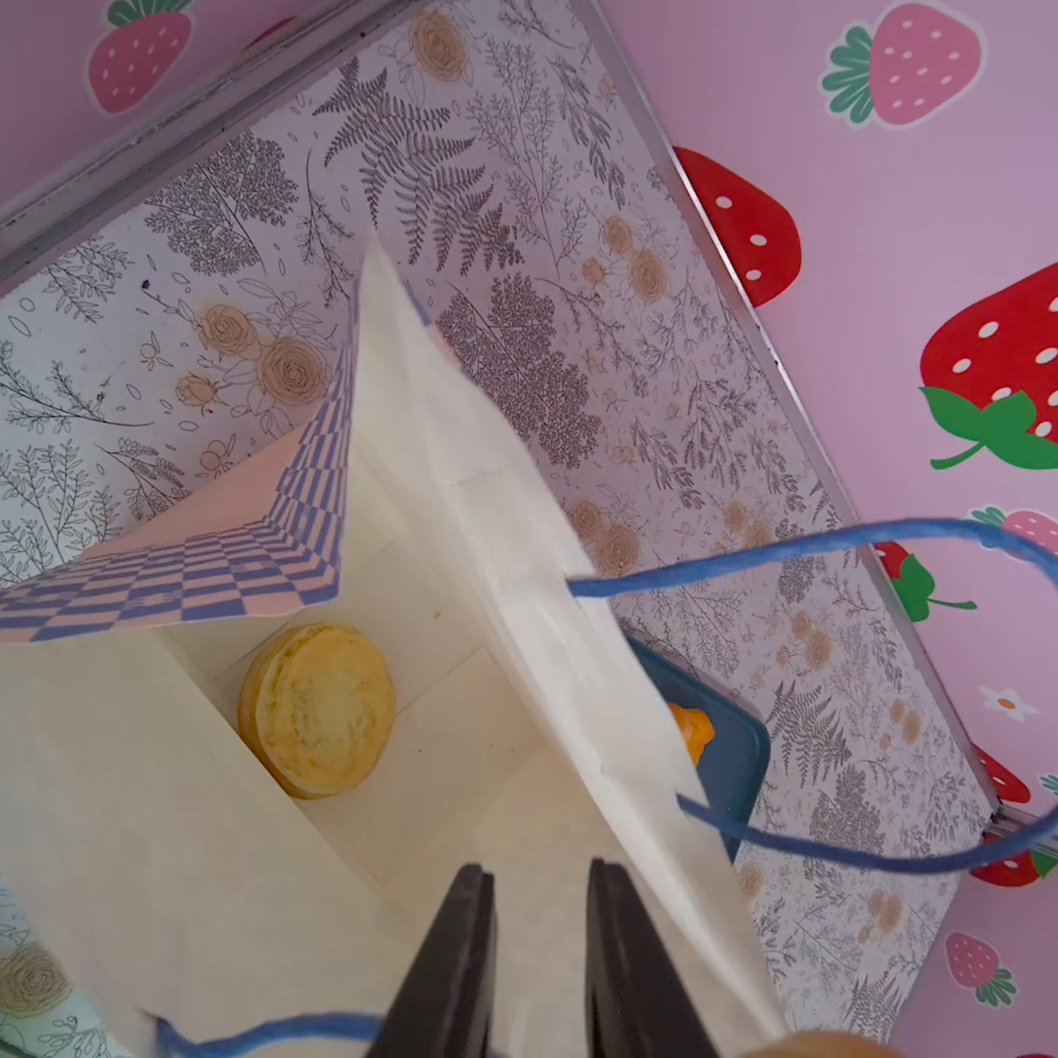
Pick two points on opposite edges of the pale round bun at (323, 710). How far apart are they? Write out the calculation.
True size ≈ 8.9 cm
Edges: (268, 645), (372, 768)
Apparent size = √((372 - 268)² + (768 - 645)²) = 161 px
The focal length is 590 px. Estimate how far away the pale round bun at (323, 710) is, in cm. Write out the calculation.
Depth = focal length · true size / apparent size = 590 · 8.9 / 161 = 32.6 cm
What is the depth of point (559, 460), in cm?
46.3
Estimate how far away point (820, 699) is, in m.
0.621
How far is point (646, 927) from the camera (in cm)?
7.7
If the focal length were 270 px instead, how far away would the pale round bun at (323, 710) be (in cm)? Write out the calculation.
Depth = focal length · true size / apparent size = 270 · 8.9 / 161 = 14.9 cm
